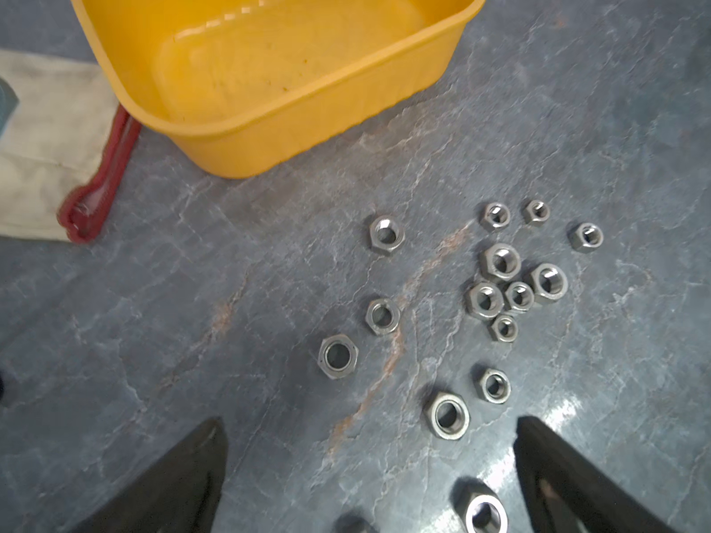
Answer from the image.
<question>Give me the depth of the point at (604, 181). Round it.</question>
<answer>Its depth is about 9 in.</answer>
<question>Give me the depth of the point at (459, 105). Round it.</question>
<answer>Its depth is about 10 in.</answer>
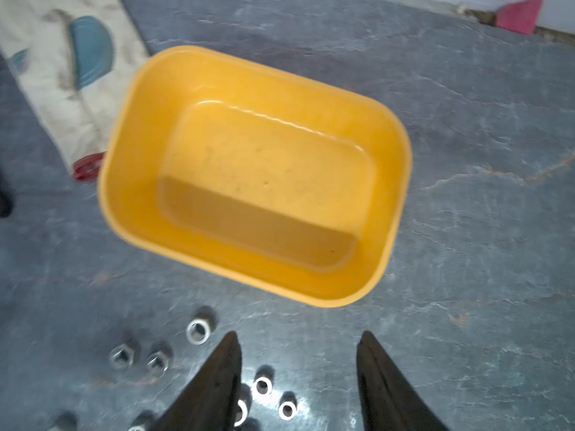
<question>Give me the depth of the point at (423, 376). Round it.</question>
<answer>Its depth is about 10 in.</answer>
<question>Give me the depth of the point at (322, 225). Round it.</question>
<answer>Its depth is about 10 in.</answer>
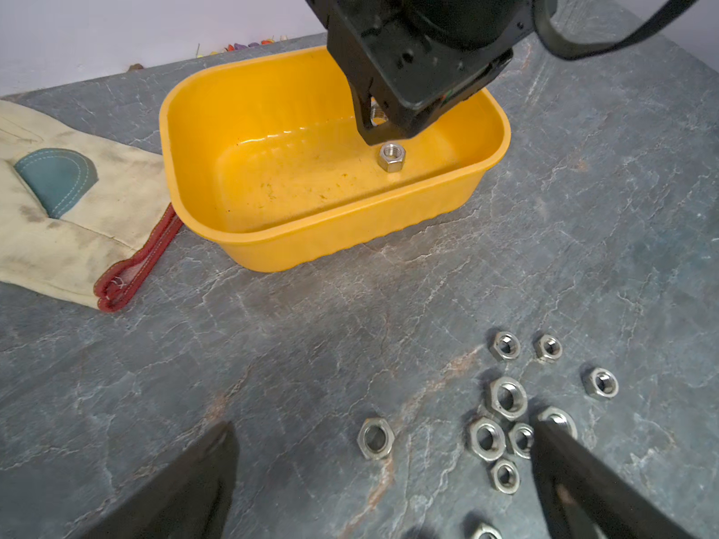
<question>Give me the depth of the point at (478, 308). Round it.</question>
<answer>Its depth is about 9 in.</answer>
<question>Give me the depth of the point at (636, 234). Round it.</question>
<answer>Its depth is about 10 in.</answer>
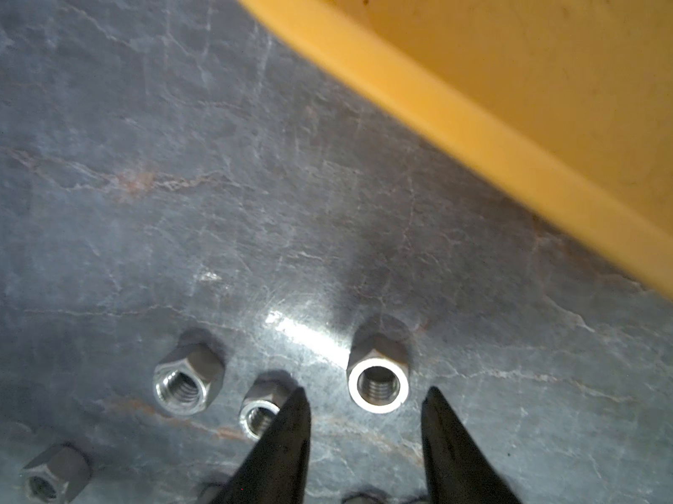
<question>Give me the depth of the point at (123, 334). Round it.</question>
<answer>Its depth is about 5 in.</answer>
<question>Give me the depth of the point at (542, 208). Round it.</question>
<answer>Its depth is about 3 in.</answer>
